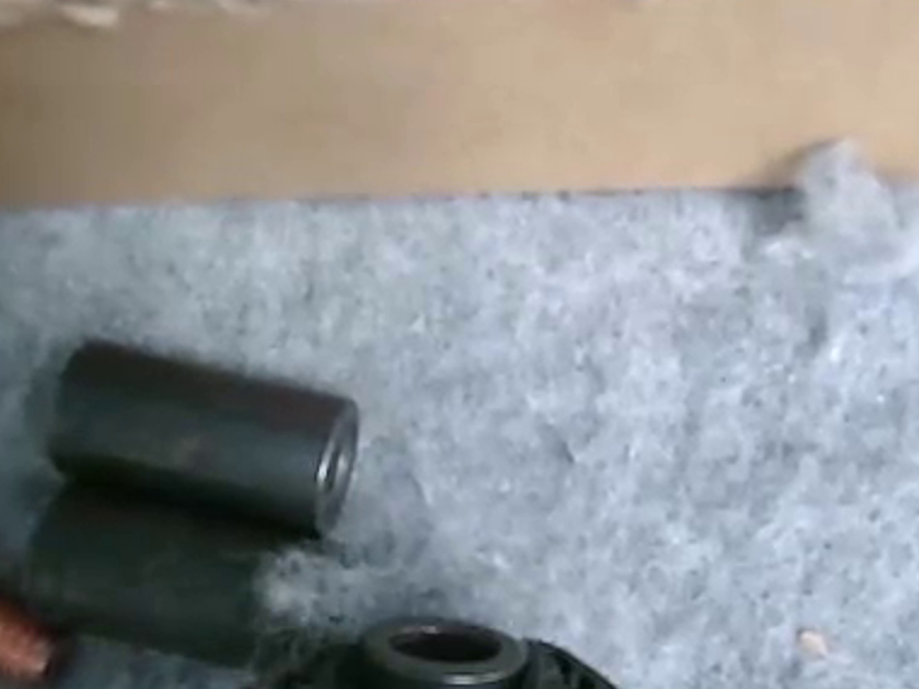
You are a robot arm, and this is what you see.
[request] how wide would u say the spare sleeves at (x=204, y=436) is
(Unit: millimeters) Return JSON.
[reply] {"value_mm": 17}
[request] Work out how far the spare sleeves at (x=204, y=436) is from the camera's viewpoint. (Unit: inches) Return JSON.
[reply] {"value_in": 5.0}
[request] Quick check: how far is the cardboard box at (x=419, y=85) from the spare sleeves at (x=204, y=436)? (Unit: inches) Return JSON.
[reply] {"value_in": 1.8}
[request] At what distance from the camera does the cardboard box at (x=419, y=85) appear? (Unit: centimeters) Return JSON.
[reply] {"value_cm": 12.1}
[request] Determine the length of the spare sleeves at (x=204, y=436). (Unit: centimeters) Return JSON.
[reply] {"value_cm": 3.5}
